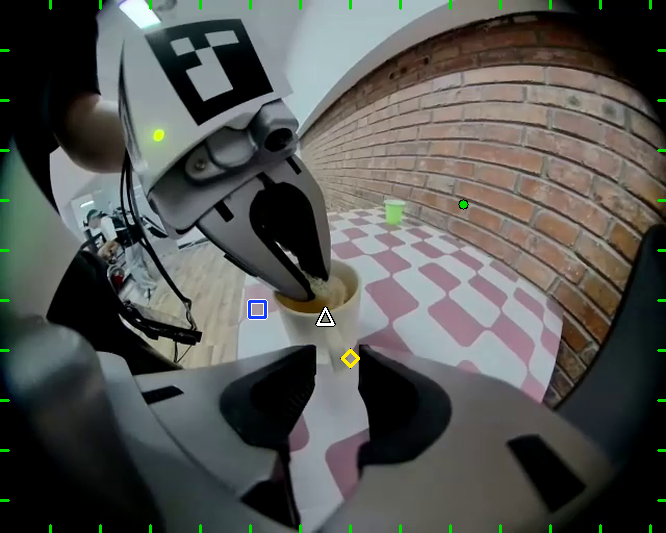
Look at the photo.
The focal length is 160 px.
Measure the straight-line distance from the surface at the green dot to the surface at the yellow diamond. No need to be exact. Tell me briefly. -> It's about 529 mm.
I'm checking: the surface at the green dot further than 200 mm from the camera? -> yes
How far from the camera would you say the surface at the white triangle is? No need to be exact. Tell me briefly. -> That's 116 mm.
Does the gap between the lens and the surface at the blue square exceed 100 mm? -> yes
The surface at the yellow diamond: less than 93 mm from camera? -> no
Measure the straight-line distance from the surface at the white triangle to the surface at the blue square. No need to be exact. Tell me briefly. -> I get 176 mm.
